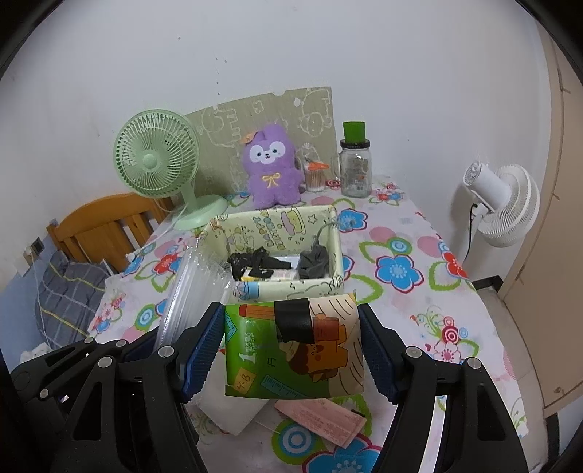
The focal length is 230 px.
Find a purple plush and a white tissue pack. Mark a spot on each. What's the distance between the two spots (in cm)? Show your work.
Purple plush: pixel (272, 167), depth ≈ 51.1 cm
White tissue pack: pixel (233, 412), depth ≈ 18.4 cm
Gap across the image ≈ 36.6 cm
Depth gap = 51.1 − 18.4 = 32.7 cm
Straight-line distance = √(gap across the image² + depth gap²) = √(36.6² + 32.7²) = 49.1 cm
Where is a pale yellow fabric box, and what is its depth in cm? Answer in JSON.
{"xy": [288, 287], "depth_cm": 21.3}
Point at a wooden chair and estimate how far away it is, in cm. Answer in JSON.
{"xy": [98, 225], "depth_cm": 70.2}
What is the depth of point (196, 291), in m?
0.131
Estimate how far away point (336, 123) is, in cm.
53.9
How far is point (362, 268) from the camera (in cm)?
34.3
